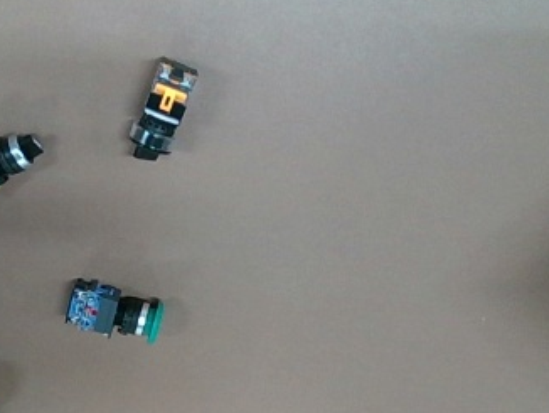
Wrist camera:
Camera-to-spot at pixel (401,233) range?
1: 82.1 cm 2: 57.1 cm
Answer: 2
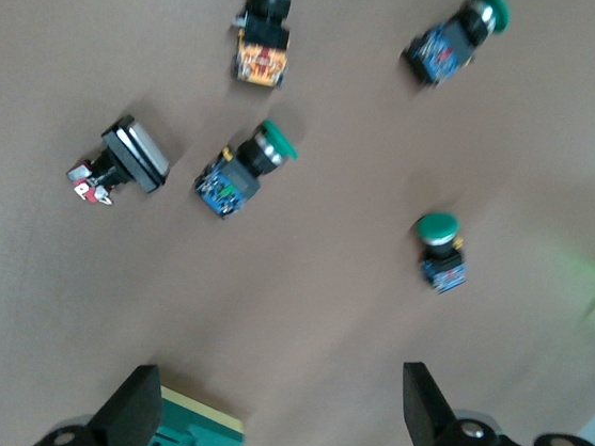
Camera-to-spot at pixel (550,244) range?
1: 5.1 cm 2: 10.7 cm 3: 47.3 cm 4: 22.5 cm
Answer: 3
